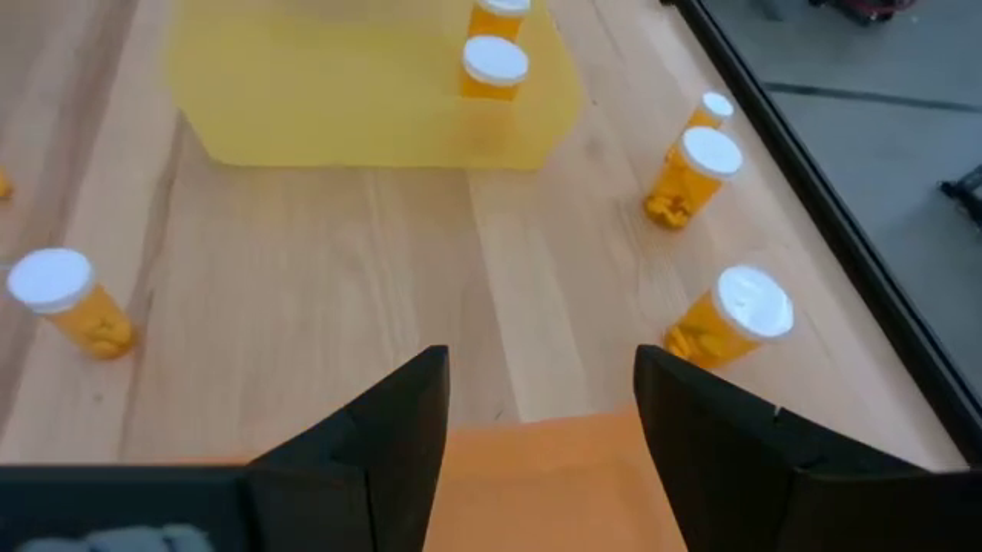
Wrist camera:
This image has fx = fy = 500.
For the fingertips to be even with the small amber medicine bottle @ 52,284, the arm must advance 3 in.
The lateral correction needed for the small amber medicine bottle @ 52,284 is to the left.
